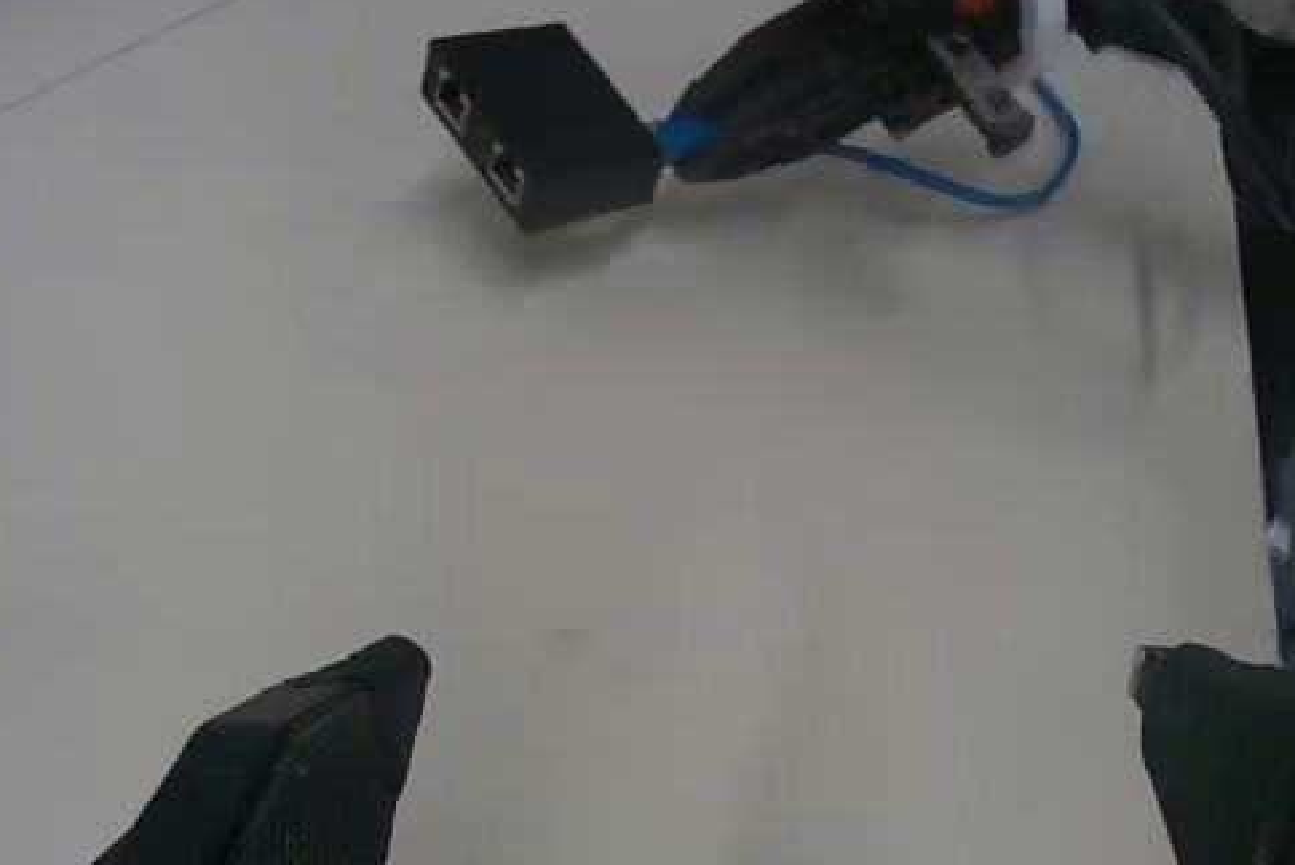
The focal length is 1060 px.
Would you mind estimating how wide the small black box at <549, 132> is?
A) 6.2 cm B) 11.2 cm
A) 6.2 cm
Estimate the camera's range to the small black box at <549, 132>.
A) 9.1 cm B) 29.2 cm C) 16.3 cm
B) 29.2 cm
